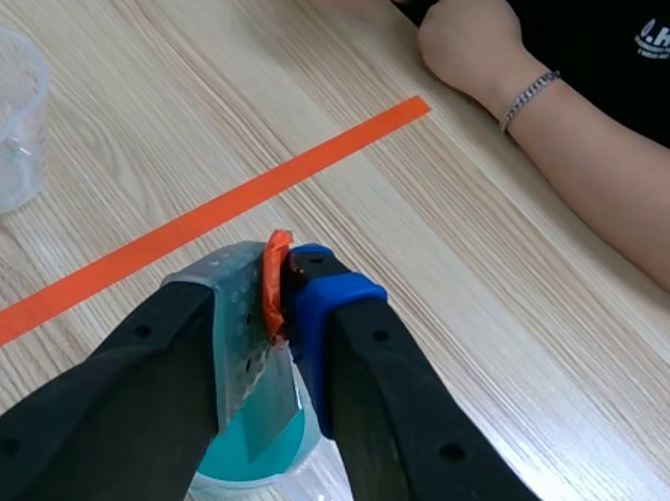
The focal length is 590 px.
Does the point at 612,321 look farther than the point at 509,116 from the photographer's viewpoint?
No

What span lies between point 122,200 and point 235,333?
12.43 inches

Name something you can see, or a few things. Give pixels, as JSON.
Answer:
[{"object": "bracelet", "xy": [530, 95]}]

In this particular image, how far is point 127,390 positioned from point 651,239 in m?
0.451

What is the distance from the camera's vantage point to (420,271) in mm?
424

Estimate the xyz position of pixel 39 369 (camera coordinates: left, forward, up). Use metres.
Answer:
(0.169, 0.334, -0.068)

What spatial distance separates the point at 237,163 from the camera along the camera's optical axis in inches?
17.07

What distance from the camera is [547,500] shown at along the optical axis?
36.1 cm

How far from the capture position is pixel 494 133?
507mm

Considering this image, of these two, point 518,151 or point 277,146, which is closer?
point 277,146

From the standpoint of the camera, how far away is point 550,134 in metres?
0.461

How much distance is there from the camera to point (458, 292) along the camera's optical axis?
0.422 meters

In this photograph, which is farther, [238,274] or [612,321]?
[612,321]

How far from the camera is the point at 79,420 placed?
68 millimetres

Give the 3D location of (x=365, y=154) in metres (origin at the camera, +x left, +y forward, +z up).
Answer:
(-0.024, 0.465, 0.076)

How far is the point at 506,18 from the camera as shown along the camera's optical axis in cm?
46.3

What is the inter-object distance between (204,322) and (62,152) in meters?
0.358

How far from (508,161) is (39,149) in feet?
1.157
